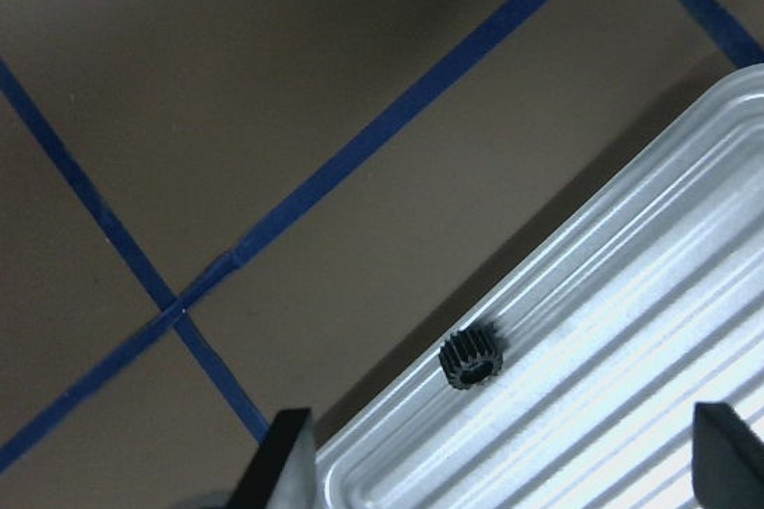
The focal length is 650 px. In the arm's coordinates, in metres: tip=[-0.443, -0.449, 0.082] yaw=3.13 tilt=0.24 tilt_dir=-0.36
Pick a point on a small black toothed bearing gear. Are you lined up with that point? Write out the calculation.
Small black toothed bearing gear: pixel (468, 354)
Where the gripper would land: (536, 337)
Gap right in the picture ~ -0.022 m
Gap up in the picture ~ -0.003 m
Picture right, in the arm's axes = (cos(yaw), sin(yaw)) = (cos(3.13), sin(3.13)) = (-1.000, 0.012)
Picture up, in the arm's axes = (-sin(yaw), cos(yaw)) = (-0.012, -1.000)
Move = gap right * picture right + gap up * picture up = -0.022 * (-1.000, 0.012) + (-0.003) * (-0.012, -1.000) = (0.022, 0.003) m
Target = tip + move = (-0.443, -0.449) + (0.022, 0.003) = (-0.421, -0.446) m
Length of the move = sqrt(0.022**2 + 0.003**2) = 0.022 m
Lined up (within 0.02 m)? 0.022 >= 0.02, so no
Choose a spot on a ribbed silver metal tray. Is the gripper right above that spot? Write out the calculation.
Ribbed silver metal tray: pixel (726, 272)
Where the gripper would land: (536, 337)
Gap right in the picture ~ 0.066 m
Gap up in the picture ~ 0.025 m
Picture right, in the arm's axes = (cos(yaw), sin(yaw)) = (cos(3.13), sin(3.13)) = (-1.000, 0.012)
Picture up, in the arm's axes = (-sin(yaw), cos(yaw)) = (-0.012, -1.000)
Move = gap right * picture right + gap up * picture up = 0.066 * (-1.000, 0.012) + 0.025 * (-0.012, -1.000) = (-0.066, -0.024) m
Target = tip + move = (-0.443, -0.449) + (-0.066, -0.024) = (-0.509, -0.473) m
Length of the move = sqrt((-0.066)**2 + (-0.024)**2) = 0.070 m
Lined up (within 0.02 m)? 0.070 >= 0.02, so no
